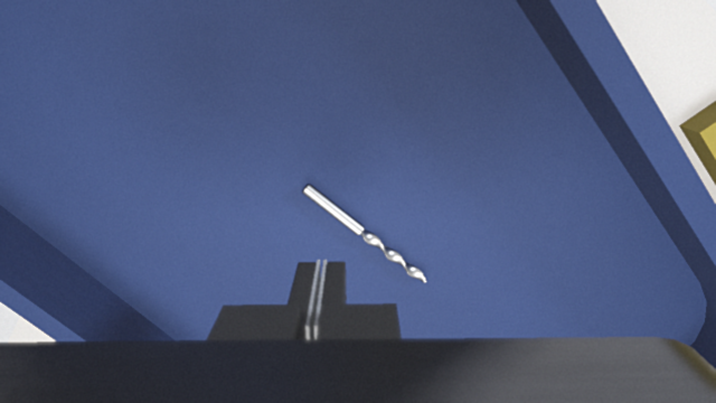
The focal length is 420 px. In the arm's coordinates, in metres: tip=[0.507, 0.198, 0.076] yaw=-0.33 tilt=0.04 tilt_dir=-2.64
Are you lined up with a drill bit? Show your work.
Drill bit: at (359, 230)
Where the gripper would land: (332, 224)
Offset right in the picture ≈ 0.009 m
Offset up in the picture ≈ 0.000 m
Picture right, in the arm's axes = (cos(yaw), sin(yaw)) = (cos(-0.33), sin(-0.33)) = (0.946, -0.324)
Picture up, in the arm's axes = (-sin(yaw), cos(yaw)) = (0.324, 0.946)
Move = offset right * picture right + offset up * picture up = 0.009 * (0.946, -0.324) + 0.000 * (0.324, 0.946) = (0.009, -0.003) m
Goal = tip + move = (0.507, 0.198) + (0.009, -0.003) = (0.516, 0.195) m
Length of the move = sqrt(0.009^2 + (-0.003)^2) = 0.009 m
Lined up (within 0.02 m)? 0.009 < 0.02, so yes
